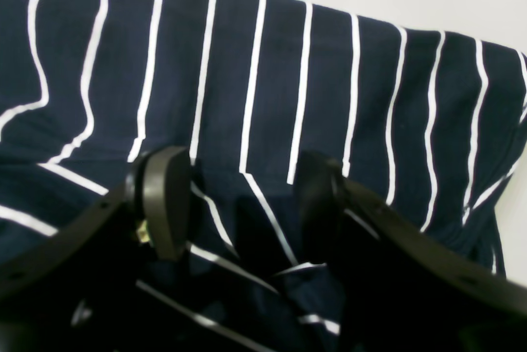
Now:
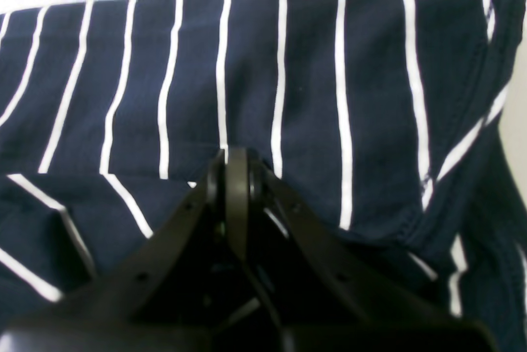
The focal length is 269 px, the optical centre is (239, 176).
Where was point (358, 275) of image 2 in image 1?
on the gripper
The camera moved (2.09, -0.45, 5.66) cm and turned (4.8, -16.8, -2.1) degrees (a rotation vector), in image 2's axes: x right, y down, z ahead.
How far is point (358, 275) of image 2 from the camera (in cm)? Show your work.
In image 1: it moves with the camera, so can't triangulate
Depth by eye ≈ 5.8 cm
